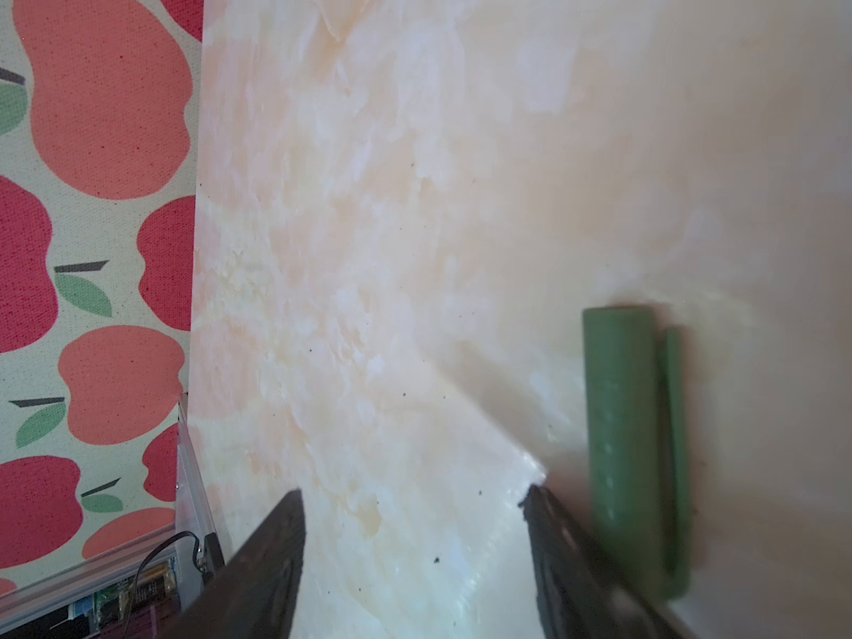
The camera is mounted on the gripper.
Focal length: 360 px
how much do we shift the wrist sideways to center the fingers on the dark green cap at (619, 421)
Options: 0.044 meters left | 0.044 meters right
0.044 meters right
Which one, up or down in the camera frame, makes the tool point straight at the dark green cap?
Options: down | up
up
